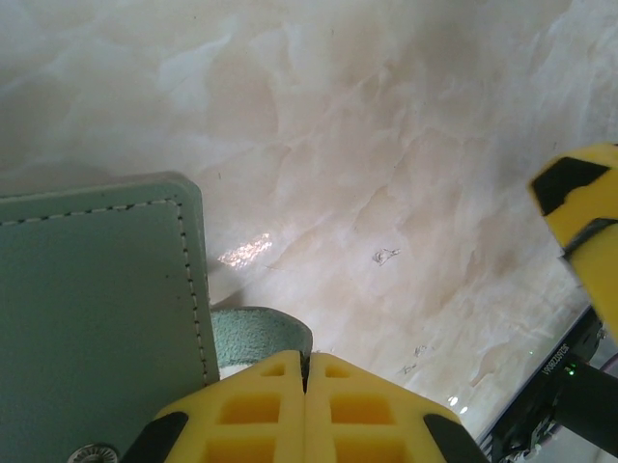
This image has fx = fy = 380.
Along the viewing direction, how far away is the surface at x=26, y=153? Answer: 7.9 centimeters
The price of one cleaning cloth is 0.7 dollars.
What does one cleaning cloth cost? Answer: 0.7 dollars
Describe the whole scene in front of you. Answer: Your yellow gripper fingers are at the bottom of the view, over a shiny beige surface with a marble pattern. A green item with stitched edges and a rounded tab lies on the left. On the right are a yellow and black part and some dark equipment.
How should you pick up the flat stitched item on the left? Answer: Grip it gently by an edge.
Quick one: depth of the wallet at pixel x=98, y=309? Answer: 7.9 centimeters
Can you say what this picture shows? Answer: A green stitched item, possibly a wallet, lies on a glossy marbled surface beside your yellow gripper fingers.
What's the depth to the counter at pixel x=386, y=145? Answer: 14.2 centimeters
